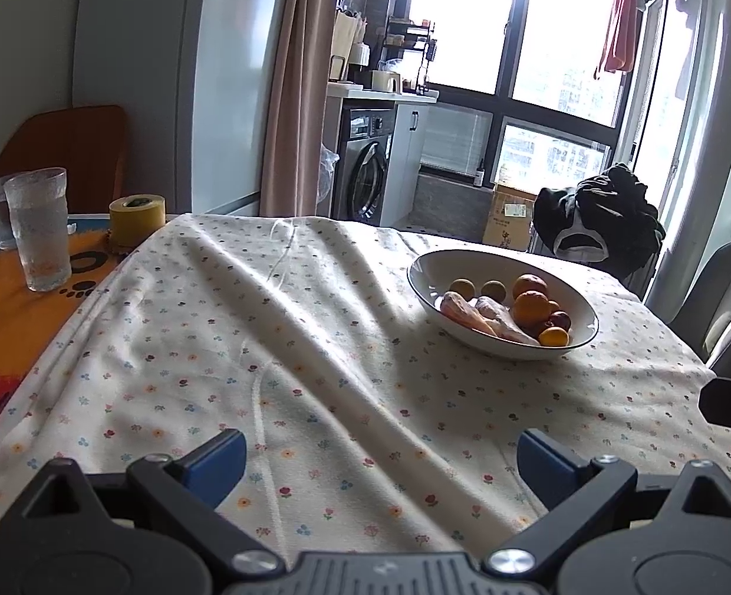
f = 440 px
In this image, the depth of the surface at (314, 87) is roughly 1.3 meters.
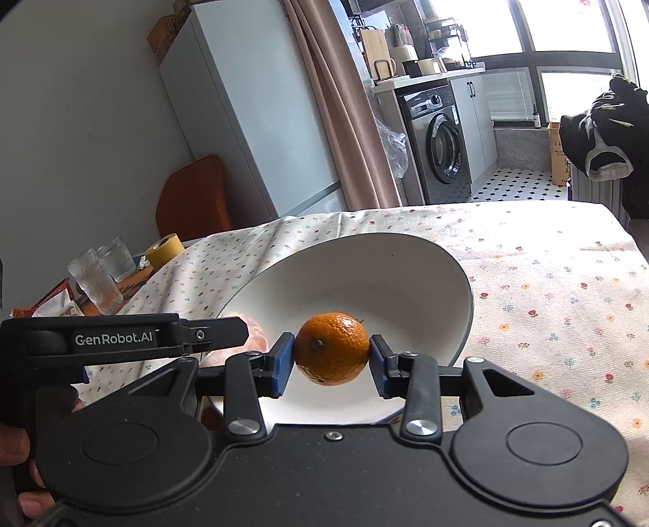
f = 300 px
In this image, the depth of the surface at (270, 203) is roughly 1.0 meters.
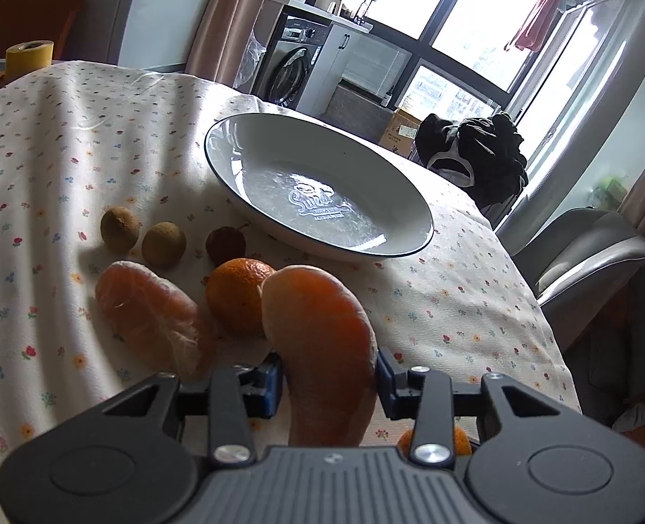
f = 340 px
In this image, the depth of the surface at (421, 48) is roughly 2.3 meters.
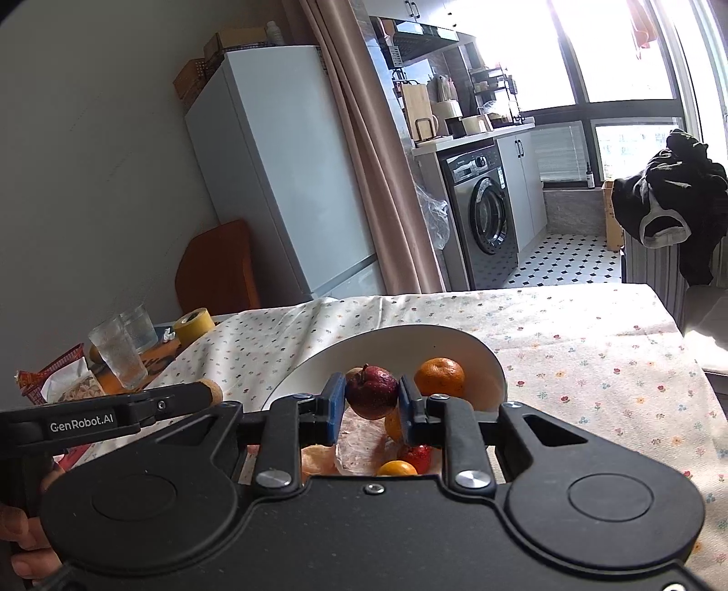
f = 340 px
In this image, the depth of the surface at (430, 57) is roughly 2.3 meters.
